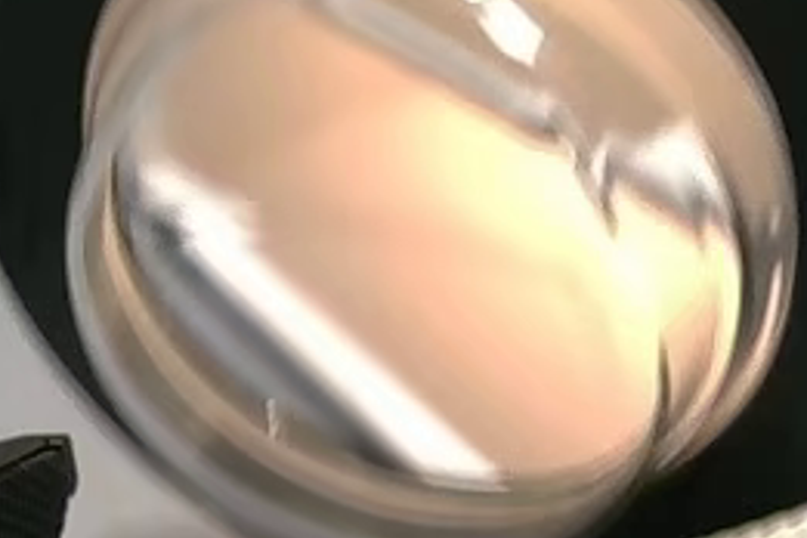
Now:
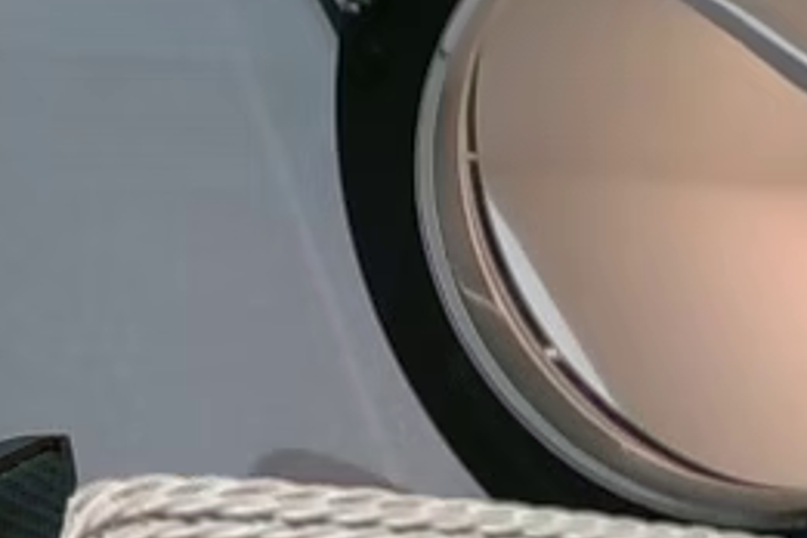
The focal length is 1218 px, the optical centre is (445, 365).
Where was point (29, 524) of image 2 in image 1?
on the gripper
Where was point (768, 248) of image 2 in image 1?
[434, 306]
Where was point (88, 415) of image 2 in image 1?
out of view
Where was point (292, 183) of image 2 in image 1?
hidden
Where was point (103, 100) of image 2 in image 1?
out of view
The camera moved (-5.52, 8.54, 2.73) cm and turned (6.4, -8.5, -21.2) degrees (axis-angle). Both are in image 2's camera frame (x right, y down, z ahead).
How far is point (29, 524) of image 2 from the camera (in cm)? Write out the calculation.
In image 1: it moves with the camera, so can't triangulate
Depth: about 9.8 cm
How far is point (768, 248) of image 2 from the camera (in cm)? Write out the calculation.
In image 1: (434, 306)
Lens distortion: small
Corrected for the turn = (434, 306) rotated by (-6.4, 8.5, 21.2) degrees = (609, 473)
Disparity in y = 473 - 248 = 225 px
Pixels from centre = 473 - 365 = 108 px
Depth = (focal length * move down - pixels from centre * move ahead) / disparity = (1218 * 8.54 - 108 * 2.73) / 225 = (10401.72 - 294.84) / 225 = 10106.88 / 225 = 44.9 cm
